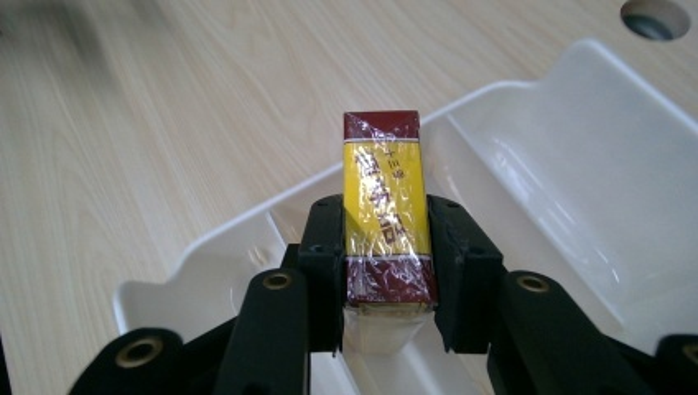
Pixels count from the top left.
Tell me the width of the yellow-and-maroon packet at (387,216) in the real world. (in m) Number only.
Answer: 0.020
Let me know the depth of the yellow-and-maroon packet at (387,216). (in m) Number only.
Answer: 0.089
